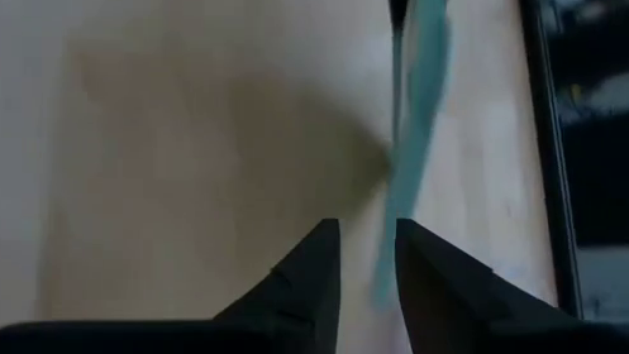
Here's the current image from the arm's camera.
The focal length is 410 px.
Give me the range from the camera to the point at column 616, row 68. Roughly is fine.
about 836 mm
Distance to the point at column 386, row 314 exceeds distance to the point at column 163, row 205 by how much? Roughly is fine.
about 78 mm
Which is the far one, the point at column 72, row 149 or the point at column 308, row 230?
the point at column 308, row 230
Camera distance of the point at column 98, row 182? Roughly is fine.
about 186 mm
